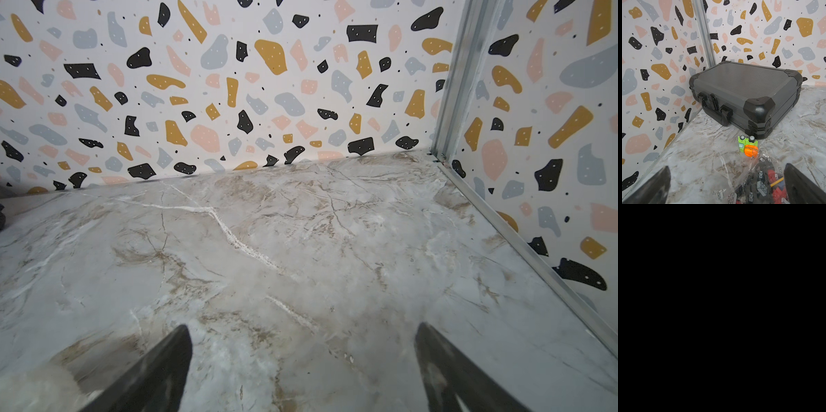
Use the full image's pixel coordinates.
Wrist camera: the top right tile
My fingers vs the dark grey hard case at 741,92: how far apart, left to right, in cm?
Right 4.2 centimeters
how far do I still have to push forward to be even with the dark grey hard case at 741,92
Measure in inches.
8.4 inches
